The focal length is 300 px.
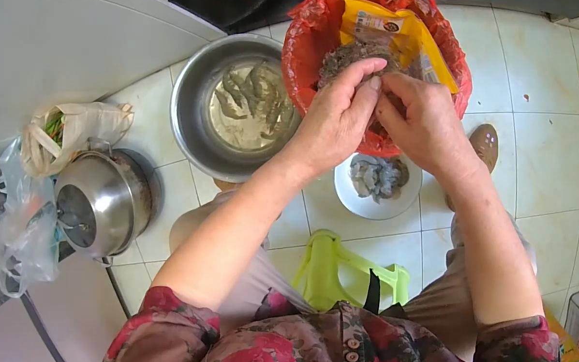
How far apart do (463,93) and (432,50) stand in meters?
0.086

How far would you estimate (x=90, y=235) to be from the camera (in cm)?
66.2

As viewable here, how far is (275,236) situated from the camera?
0.871m

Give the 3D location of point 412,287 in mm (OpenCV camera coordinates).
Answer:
(346, 289, 746)

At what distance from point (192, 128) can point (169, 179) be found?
0.192 meters

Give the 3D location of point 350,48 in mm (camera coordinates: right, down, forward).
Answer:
(120, -275, 561)

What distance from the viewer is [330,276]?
2.036ft

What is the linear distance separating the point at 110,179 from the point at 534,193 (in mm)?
1138

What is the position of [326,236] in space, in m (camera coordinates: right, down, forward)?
(0.097, 0.144, 0.764)

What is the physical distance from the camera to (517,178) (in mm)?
643

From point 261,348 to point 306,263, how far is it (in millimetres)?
481

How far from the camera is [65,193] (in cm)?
61.0

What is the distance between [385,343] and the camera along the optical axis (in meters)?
0.270

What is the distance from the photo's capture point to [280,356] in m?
0.243

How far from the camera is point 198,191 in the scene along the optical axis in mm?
826

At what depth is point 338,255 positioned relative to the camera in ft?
2.296

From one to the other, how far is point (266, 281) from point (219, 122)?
47.9 cm
